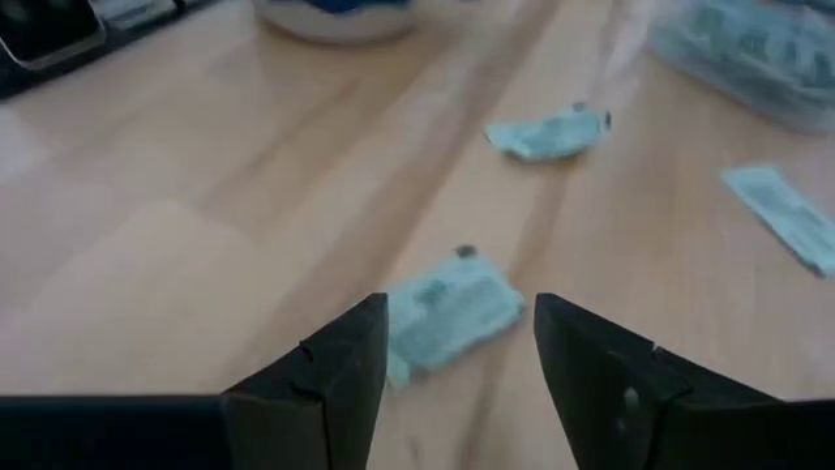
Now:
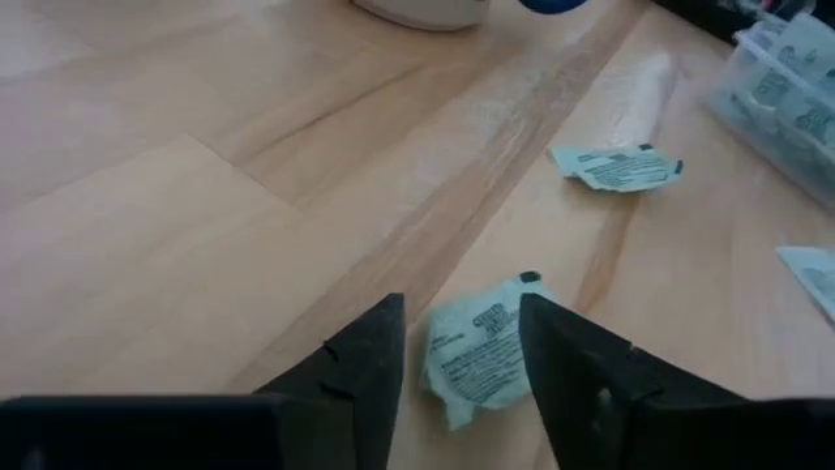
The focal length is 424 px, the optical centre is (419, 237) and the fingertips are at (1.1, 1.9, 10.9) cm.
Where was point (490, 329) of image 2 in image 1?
[428, 303]
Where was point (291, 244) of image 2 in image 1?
[254, 267]
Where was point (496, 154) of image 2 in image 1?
[432, 147]
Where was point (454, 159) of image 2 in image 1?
[393, 161]
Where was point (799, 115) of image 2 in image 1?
[740, 36]
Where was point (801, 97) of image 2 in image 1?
[736, 20]
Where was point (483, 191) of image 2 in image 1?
[422, 182]
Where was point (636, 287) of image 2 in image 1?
[572, 241]
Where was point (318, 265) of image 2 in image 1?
[279, 278]
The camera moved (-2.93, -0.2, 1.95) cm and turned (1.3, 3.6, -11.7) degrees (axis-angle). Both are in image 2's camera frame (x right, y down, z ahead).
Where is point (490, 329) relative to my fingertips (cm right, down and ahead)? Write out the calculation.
In image 1: (428, 303)
Lens distortion: small
Corrected for the turn = (428, 303) rotated by (-1.3, -3.6, 11.7) degrees = (387, 311)
Disparity in x = 387 − 490 = -103 px
Pixels from centre = 387 − 419 = -32 px
Depth = (focal length × move right − pixels from centre × move ahead) ÷ disparity = (424 × (-2.93) − (-32) × 1.95) ÷ (-103) = (-1242.32 − (-62.4)) ÷ (-103) = -1179.92 ÷ (-103) = 11.5 cm
Right of the camera = (x − centre x) × depth ÷ focal length = (490 − 419) × 11.5 ÷ 424 = 1.9 cm
Down from the camera = (y − centre y) × depth ÷ focal length = (329 − 237) × 11.5 ÷ 424 = 2.5 cm
From the fingertips = (right, down, depth) − fingertips = (1.9, 2.5, 11.5) − (1.1, 1.9, 10.9) = (0.8, 0.6, 0.6) cm
Would closing now pinch that exact spot? yes
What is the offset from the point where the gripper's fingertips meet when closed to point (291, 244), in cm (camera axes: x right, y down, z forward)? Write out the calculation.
In image 1: (254, 267)
Lens distortion: small
Corrected for the turn = (254, 267) rotated by (-1.3, -3.6, 11.7) degrees = (219, 240)
Disparity in x = 219 − 291 = -72 px
Pixels from centre = 219 − 419 = -200 px
Depth = (focal length × move right − pixels from centre × move ahead) ÷ disparity = (424 × (-2.93) − (-200) × 1.95) ÷ (-72) = (-1242.32 − (-390)) ÷ (-72) = -852.32 ÷ (-72) = 11.8 cm
Right of the camera = (x − centre x) × depth ÷ focal length = (291 − 419) × 11.8 ÷ 424 = -3.6 cm
Down from the camera = (y − centre y) × depth ÷ focal length = (244 − 237) × 11.8 ÷ 424 = 0.2 cm
From the fingertips = (right, down, depth) − fingertips = (-3.6, 0.2, 11.8) − (1.1, 1.9, 10.9) = (-4.7, -1.7, 0.9) cm
Would closing now pinch that exact spot? maybe
